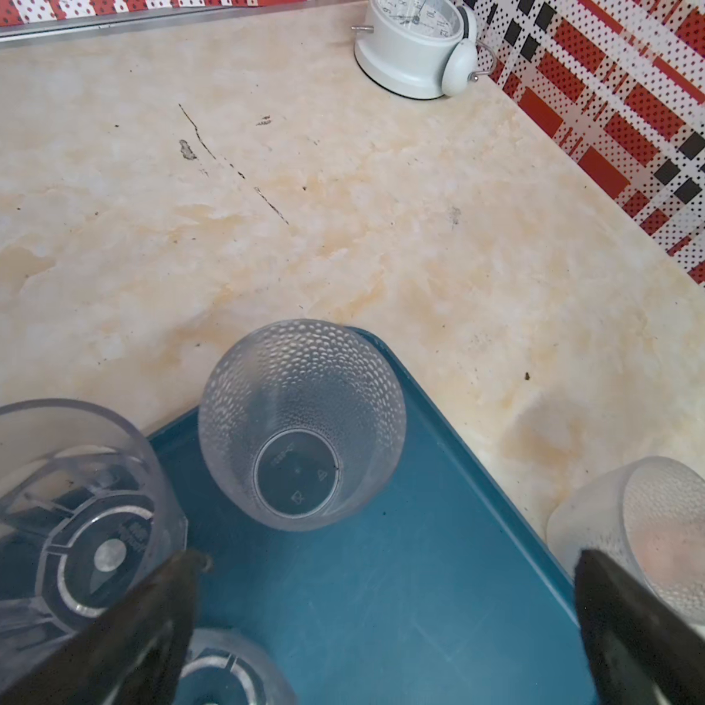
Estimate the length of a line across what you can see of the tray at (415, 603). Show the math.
Physical size ≈ 16.9 cm
Edges: (240, 632), (507, 499)
Apparent size = sqrt((507 - 240)^2 + (632 - 499)^2) = 298 px
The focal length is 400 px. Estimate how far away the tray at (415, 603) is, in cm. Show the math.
Depth = focal length * physical size / apparent size = 400 * 16.9 / 298 = 22.7 cm
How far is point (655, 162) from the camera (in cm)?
46.7
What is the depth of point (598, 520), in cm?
22.0
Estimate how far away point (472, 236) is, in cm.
36.9
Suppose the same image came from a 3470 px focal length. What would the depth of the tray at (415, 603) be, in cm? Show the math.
Depth = focal length * physical size / apparent size = 3470 * 16.9 / 298 = 196.8 cm
